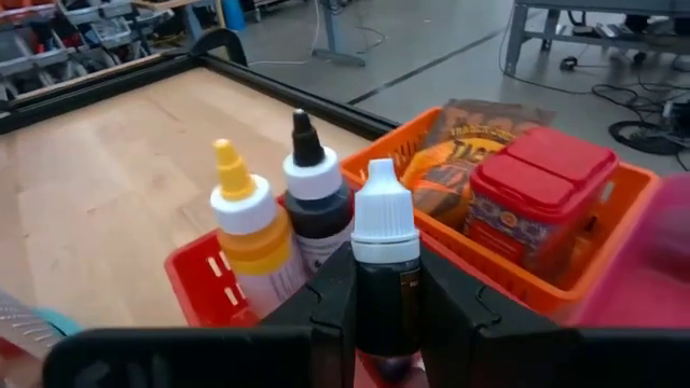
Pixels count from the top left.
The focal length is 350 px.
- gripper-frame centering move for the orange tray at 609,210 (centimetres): 15.0 right; 2.7 down
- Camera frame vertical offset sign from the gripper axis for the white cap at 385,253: up
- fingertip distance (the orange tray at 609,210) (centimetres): 18.1
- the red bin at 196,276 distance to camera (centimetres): 19.1
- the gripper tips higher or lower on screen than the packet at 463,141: lower
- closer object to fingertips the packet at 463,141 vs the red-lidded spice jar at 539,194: red-lidded spice jar
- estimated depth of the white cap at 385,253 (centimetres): 8.7
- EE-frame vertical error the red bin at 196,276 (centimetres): 5.3 down
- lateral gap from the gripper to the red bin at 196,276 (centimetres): 9.3 left
